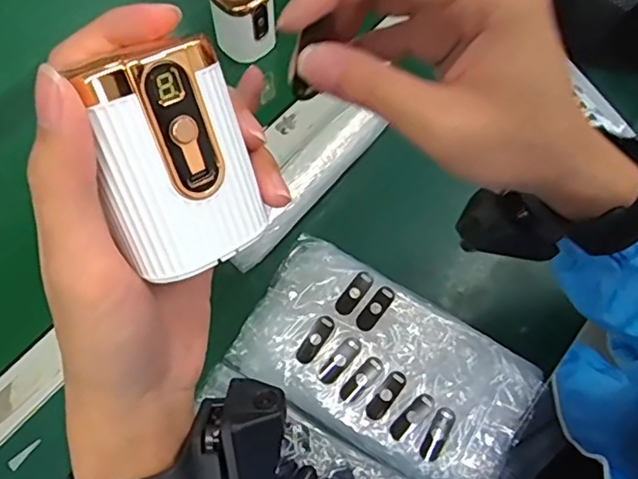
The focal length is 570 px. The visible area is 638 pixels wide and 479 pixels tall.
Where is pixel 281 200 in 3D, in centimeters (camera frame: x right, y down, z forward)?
(-1.4, -1.4, 21.3)

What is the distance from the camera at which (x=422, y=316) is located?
0.450m

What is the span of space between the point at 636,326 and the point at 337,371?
0.206m

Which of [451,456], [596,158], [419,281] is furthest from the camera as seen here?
[419,281]

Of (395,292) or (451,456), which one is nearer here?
(451,456)

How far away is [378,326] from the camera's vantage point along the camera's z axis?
44.7cm

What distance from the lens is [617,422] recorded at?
500 mm

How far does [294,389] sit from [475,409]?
137 mm

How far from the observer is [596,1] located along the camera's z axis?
58.7 cm

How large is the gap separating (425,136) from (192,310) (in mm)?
124

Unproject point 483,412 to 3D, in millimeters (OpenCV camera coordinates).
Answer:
(124, 130, 425)

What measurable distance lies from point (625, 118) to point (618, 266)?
13.07 inches

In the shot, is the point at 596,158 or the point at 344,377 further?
the point at 344,377

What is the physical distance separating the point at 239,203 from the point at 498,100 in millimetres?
109

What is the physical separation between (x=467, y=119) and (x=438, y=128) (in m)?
0.012

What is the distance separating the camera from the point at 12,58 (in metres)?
0.770

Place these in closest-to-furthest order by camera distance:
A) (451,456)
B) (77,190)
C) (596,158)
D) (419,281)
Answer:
(77,190)
(596,158)
(451,456)
(419,281)

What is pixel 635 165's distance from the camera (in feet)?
0.892

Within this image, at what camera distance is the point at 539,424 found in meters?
0.562

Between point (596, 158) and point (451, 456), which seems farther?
point (451, 456)

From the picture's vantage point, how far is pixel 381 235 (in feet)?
1.652

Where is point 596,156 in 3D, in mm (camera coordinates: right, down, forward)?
(124, -37, 254)

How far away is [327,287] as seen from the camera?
0.458 m
